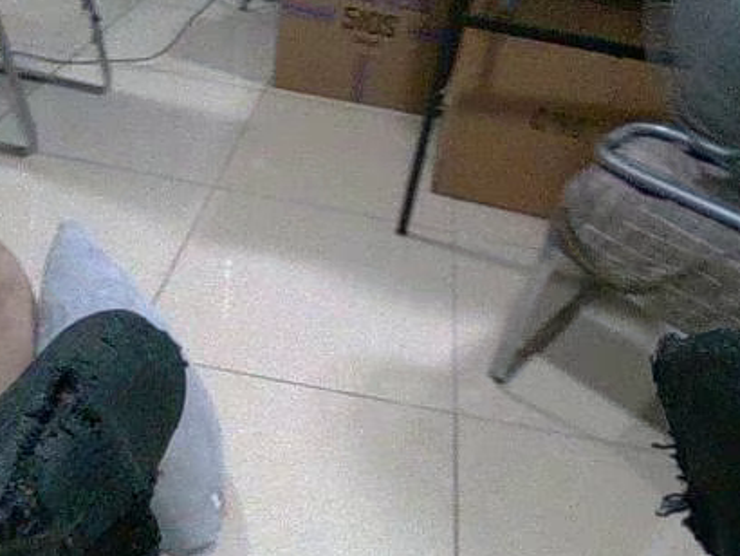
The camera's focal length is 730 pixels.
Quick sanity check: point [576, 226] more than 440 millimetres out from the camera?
Yes.
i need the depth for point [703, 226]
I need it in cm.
Approx. 96.7 centimetres.
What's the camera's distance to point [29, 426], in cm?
Approx. 6.9 centimetres.
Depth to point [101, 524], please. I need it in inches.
Approx. 2.8 inches.
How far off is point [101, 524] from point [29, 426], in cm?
Approx. 1.2 centimetres.
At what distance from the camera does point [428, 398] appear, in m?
Approx. 1.220 metres.
